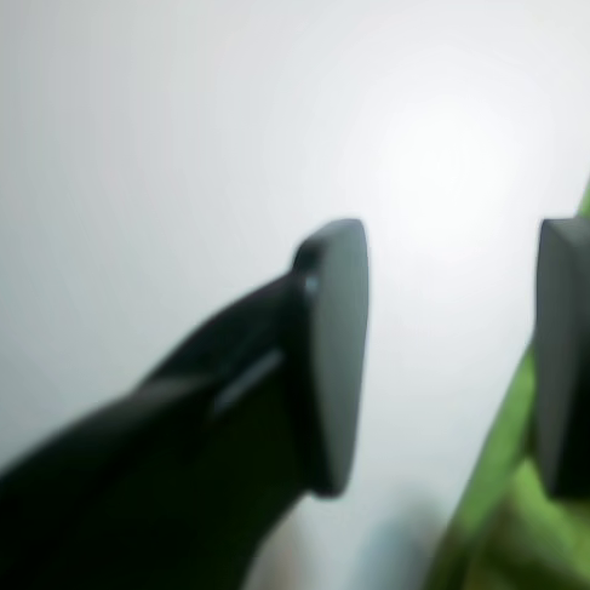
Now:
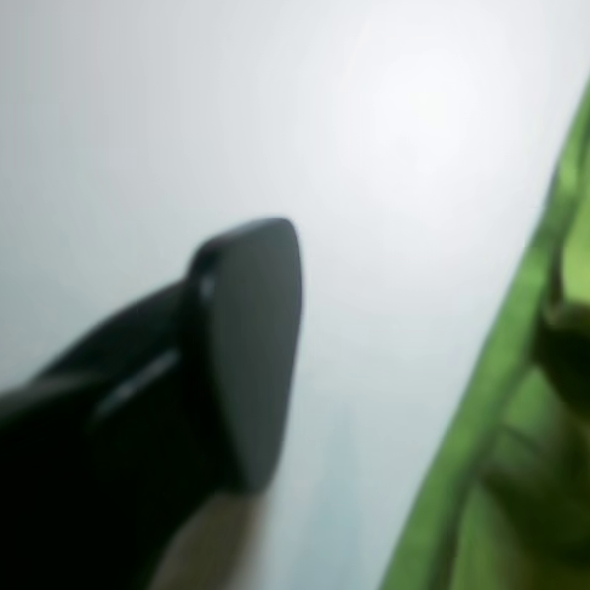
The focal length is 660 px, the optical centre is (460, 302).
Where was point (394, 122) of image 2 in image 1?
[412, 253]
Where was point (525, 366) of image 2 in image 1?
[519, 456]
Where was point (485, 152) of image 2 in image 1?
[488, 276]
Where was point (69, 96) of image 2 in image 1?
[150, 237]
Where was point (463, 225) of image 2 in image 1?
[470, 339]
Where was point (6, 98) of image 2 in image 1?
[100, 240]
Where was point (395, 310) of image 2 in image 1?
[414, 412]
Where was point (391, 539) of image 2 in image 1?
out of view
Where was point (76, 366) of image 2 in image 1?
on the gripper
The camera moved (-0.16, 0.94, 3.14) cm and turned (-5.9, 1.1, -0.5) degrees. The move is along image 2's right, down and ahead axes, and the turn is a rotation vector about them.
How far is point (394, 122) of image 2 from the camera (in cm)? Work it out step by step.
Same point in image 1: (412, 253)
Lens distortion: small
Without the rotation = (412, 253) rotated by (5.9, -1.1, 0.5) degrees = (399, 183)
Disparity in y = 183 - 122 = 61 px
Pixels from centre = 183 - 302 = -119 px
Depth = (focal length * move down - pixels from centre * move ahead) / disparity = (660 * 0.94 - (-119) * 3.14) / 61 = (620.4 - (-373.66)) / 61 = 994.06 / 61 = 16.3 cm
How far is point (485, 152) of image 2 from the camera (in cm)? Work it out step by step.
Same point in image 1: (488, 276)
Lens distortion: small
Without the rotation = (488, 276) rotated by (5.9, -1.1, 0.5) degrees = (476, 208)
Disparity in y = 208 - 152 = 56 px
Pixels from centre = 208 - 302 = -94 px
Depth = (focal length * move down - pixels from centre * move ahead) / disparity = (660 * 0.94 - (-94) * 3.14) / 56 = (620.4 - (-295.16)) / 56 = 915.56 / 56 = 16.3 cm
